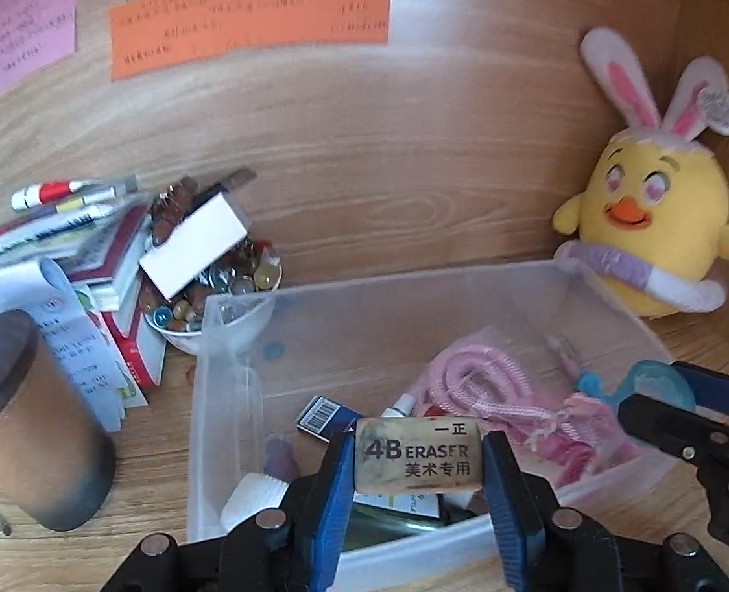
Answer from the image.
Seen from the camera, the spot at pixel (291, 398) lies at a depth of 0.259 m.
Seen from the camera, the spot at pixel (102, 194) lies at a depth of 0.219 m.
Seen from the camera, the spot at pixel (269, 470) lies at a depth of 0.194 m.
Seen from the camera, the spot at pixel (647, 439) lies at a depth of 0.117 m.
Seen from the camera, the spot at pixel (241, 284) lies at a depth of 0.268 m.
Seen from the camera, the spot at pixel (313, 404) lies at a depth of 0.243 m.
